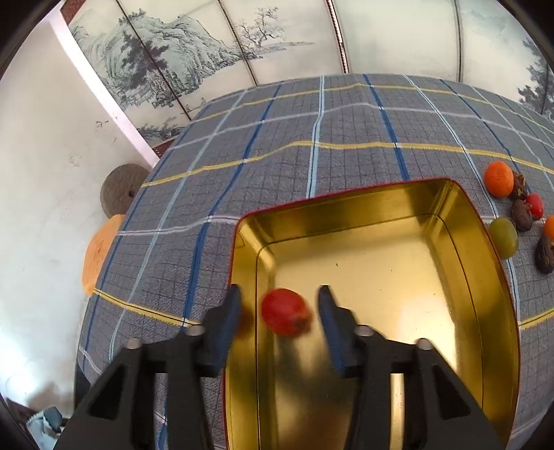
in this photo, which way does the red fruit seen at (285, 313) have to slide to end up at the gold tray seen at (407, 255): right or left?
right
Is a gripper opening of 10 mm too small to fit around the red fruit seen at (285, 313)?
yes
